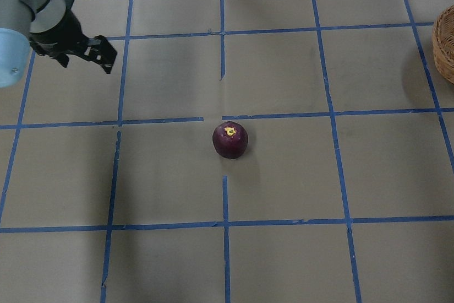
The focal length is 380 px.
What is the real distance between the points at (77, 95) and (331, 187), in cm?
62.7
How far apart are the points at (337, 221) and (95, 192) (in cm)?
51.0
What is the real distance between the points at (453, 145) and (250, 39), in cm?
52.0
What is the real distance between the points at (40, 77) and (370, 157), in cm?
80.0
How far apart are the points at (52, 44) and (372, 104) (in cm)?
67.5
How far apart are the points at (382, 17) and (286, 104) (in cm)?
35.1
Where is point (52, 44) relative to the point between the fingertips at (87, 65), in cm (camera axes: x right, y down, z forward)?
-0.7, -1.2, -14.3
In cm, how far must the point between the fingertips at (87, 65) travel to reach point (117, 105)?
17.6
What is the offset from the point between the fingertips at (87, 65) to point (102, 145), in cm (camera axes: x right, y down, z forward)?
-0.7, 16.1, 12.3
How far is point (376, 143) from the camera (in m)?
0.838
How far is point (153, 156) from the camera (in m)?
0.857
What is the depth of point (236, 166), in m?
0.834
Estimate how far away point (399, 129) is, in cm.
85.1
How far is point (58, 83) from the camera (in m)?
0.948
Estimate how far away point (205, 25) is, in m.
0.993
